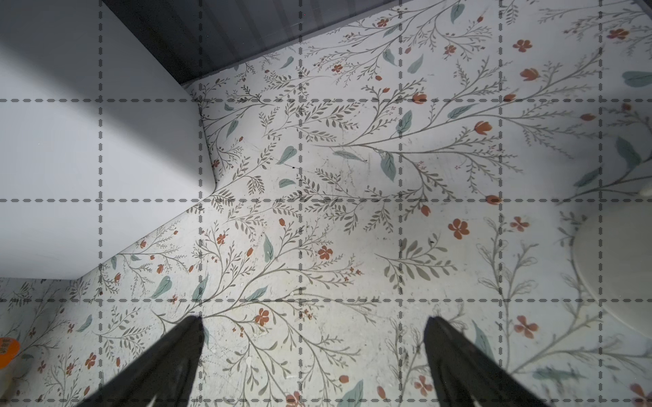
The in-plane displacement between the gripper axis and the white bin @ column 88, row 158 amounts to 7.9 inches to the left and 1.0 inches up.
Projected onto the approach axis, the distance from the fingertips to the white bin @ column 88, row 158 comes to 5.5 inches.
